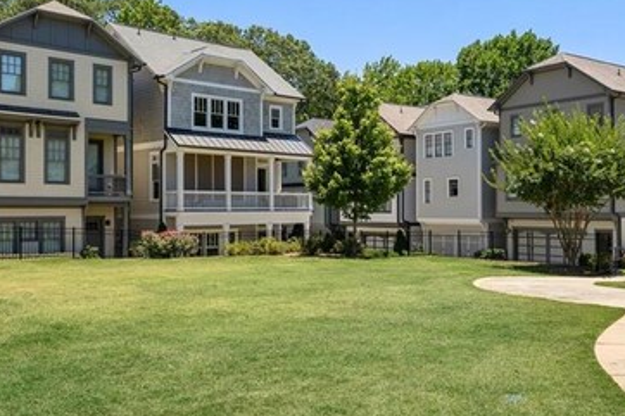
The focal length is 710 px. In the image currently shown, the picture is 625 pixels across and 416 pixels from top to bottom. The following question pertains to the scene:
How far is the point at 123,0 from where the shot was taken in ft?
183

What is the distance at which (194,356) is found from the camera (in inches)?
344

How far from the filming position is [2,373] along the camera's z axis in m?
8.35

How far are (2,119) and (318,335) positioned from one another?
2229cm

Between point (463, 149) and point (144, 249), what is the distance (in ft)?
56.8

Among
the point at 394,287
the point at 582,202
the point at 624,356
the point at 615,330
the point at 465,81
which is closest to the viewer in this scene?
the point at 624,356

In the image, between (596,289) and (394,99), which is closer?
(596,289)

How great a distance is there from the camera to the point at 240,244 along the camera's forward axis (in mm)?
30271

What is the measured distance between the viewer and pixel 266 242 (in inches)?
1202

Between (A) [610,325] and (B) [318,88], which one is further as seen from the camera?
(B) [318,88]

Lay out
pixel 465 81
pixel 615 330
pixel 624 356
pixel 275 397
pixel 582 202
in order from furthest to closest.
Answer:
1. pixel 465 81
2. pixel 582 202
3. pixel 615 330
4. pixel 624 356
5. pixel 275 397

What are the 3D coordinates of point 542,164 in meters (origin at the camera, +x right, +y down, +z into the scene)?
(8.28, -1.54, 24.82)

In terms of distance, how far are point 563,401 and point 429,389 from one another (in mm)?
1287

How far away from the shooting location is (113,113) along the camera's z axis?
30756 mm

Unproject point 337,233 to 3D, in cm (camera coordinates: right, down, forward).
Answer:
(116, 114, 3194)

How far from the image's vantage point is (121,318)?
11.5m

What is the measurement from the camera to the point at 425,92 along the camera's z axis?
6339 cm

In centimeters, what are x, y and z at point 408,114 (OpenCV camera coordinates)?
(607, -590, 4444)

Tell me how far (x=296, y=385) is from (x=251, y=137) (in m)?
28.1

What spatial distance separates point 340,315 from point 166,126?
21.8 m

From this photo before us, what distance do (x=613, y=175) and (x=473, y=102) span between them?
14038 mm

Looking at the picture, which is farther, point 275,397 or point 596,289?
point 596,289

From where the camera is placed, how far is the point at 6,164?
28298 millimetres
